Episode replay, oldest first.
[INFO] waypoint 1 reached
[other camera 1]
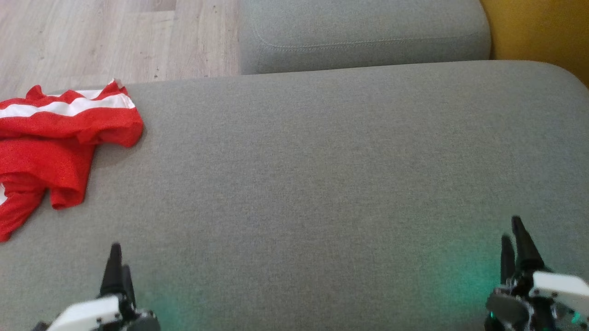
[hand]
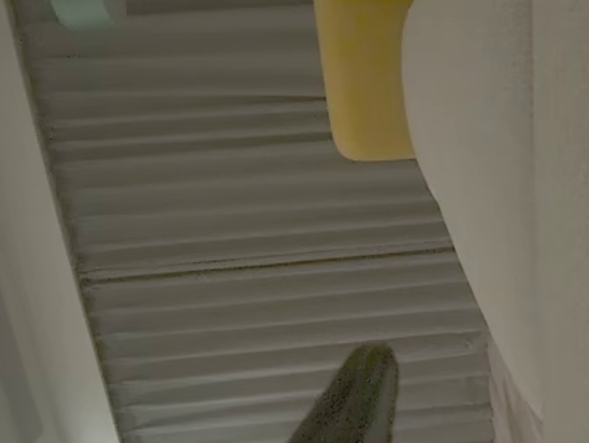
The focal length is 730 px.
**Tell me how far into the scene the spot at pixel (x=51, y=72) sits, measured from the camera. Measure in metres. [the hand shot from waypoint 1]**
4.07

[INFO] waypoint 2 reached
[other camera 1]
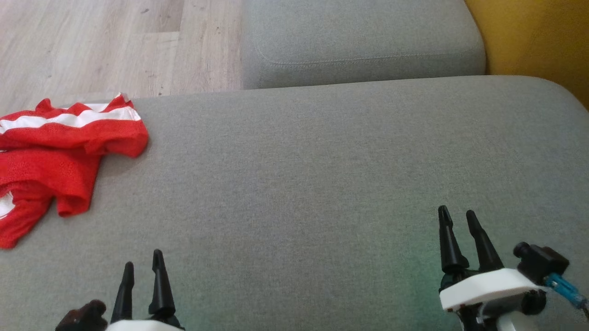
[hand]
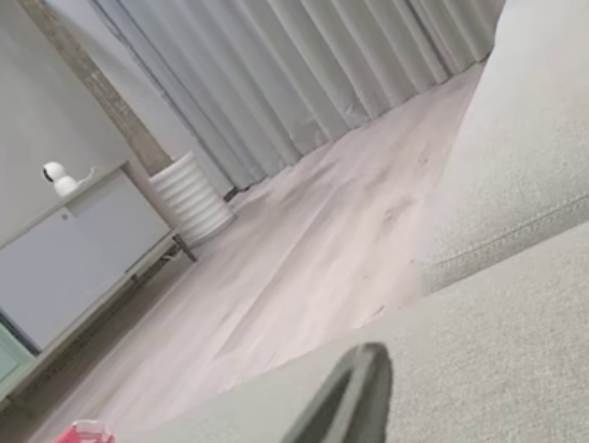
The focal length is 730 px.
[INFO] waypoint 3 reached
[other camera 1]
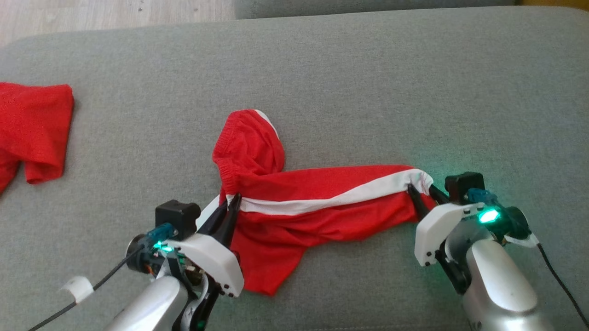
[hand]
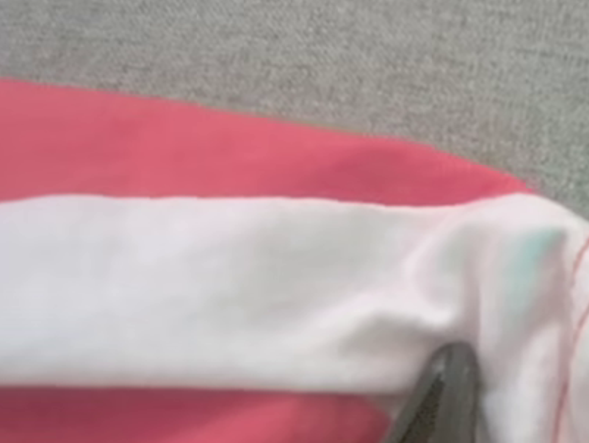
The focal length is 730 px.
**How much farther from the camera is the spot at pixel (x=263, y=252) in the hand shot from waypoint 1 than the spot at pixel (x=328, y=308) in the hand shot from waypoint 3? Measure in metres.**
4.02

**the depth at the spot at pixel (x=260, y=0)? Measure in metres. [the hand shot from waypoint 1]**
3.84

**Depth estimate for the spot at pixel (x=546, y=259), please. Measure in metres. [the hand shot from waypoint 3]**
0.09

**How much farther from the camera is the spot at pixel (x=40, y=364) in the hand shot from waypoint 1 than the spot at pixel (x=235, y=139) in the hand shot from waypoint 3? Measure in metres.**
4.19

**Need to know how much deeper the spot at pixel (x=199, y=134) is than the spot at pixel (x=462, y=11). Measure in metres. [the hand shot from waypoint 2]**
0.80

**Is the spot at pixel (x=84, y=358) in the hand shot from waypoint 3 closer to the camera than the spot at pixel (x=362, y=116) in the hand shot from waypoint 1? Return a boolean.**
True

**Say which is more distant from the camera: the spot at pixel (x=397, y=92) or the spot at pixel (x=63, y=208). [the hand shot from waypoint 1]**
spot at pixel (x=63, y=208)

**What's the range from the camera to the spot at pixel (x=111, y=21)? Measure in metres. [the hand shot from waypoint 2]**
4.43

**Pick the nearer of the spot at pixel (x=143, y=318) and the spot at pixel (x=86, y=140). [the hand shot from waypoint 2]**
spot at pixel (x=143, y=318)

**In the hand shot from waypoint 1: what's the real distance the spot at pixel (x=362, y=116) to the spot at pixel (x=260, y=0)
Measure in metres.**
1.15

